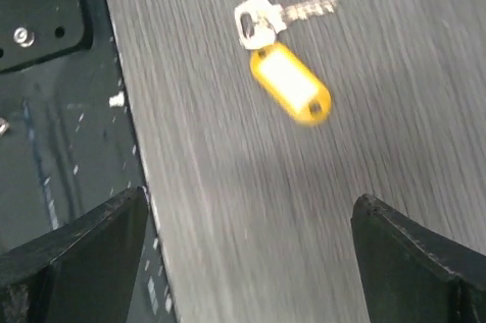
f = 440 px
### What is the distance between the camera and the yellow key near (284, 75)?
About 22.2 centimeters.

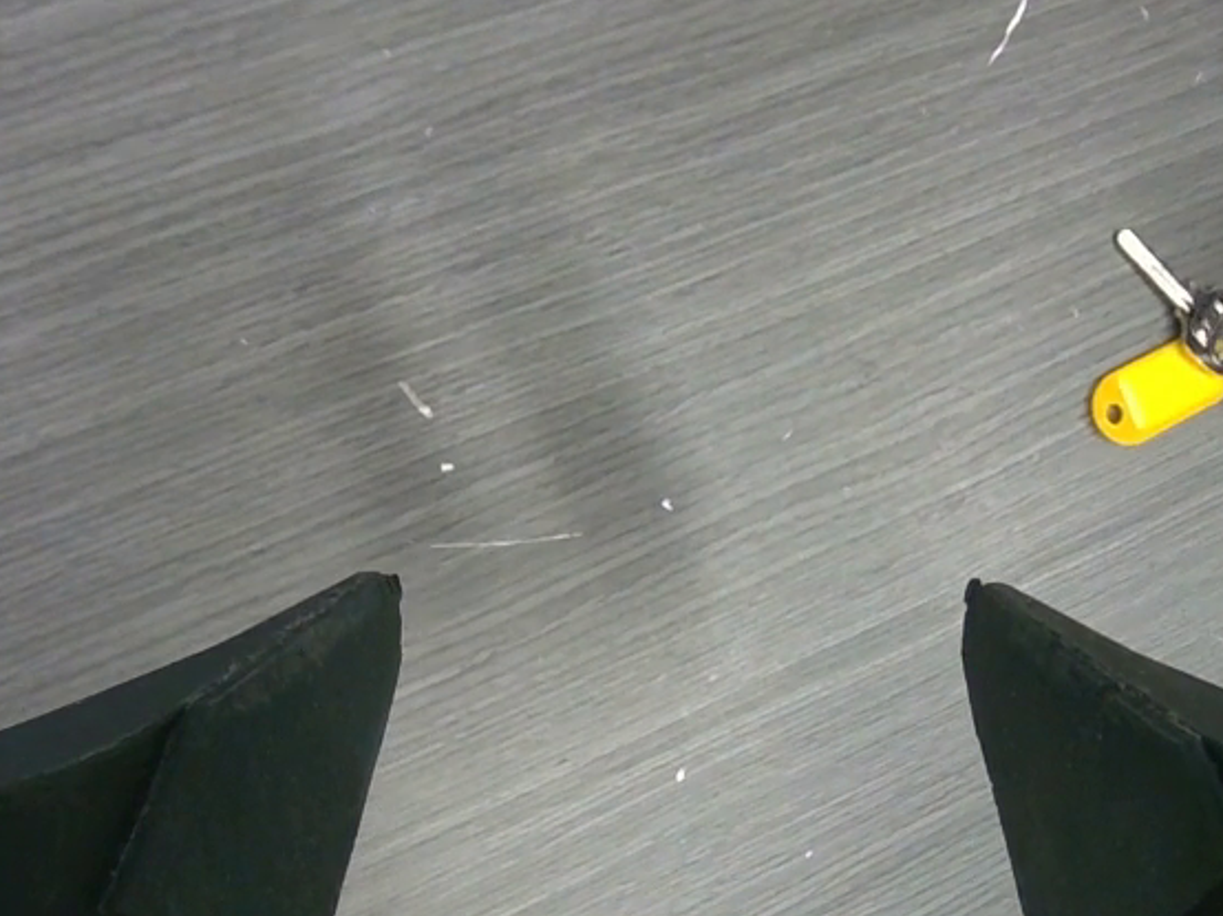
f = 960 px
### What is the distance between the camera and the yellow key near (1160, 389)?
About 27.2 centimeters.

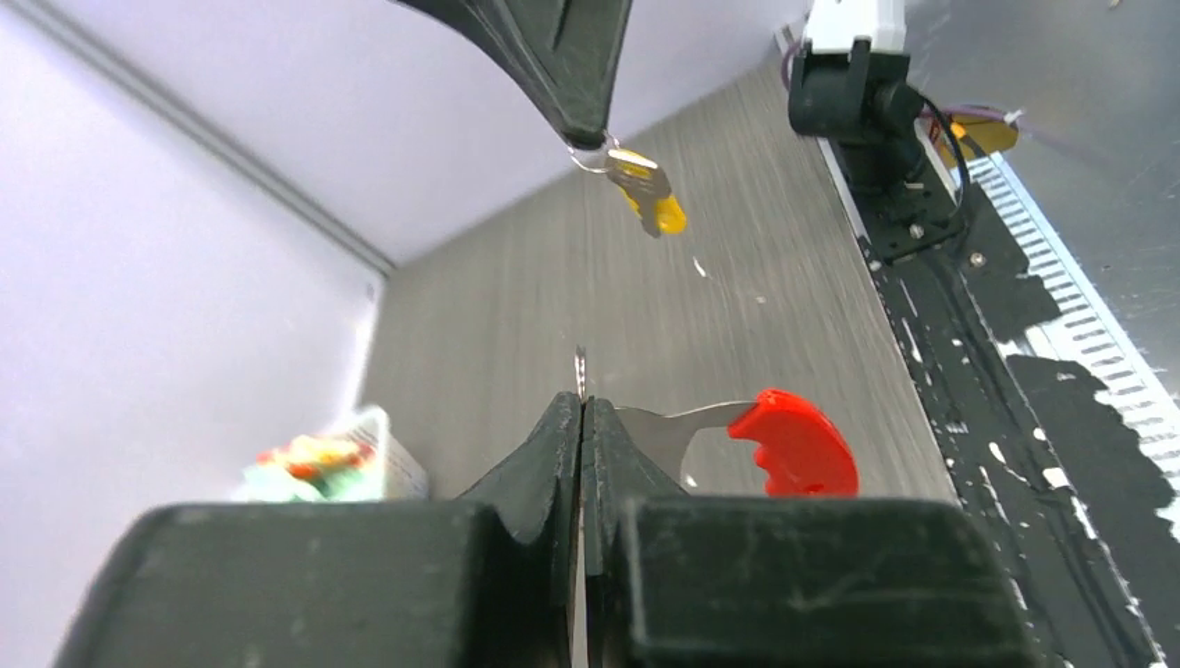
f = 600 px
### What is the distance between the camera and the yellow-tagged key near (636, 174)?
About 21.0 centimeters.

